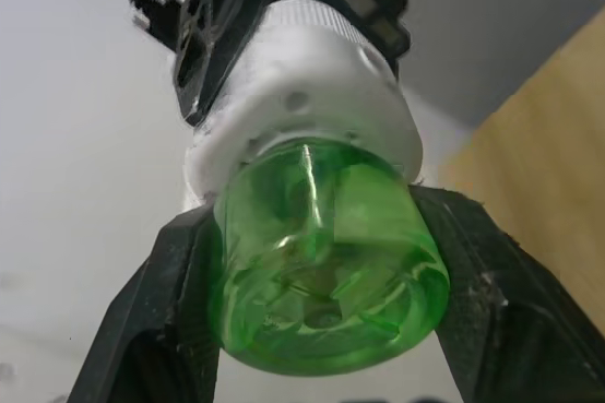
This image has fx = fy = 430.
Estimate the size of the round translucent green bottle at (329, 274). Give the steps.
Physical size ≈ 4.9 cm
Edge pixels: (325, 374), (336, 142)
Apparent size = √((336 − 325)² + (374 − 142)²) = 232 px
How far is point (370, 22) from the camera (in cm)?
13.4
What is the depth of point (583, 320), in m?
0.061
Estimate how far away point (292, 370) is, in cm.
9.0
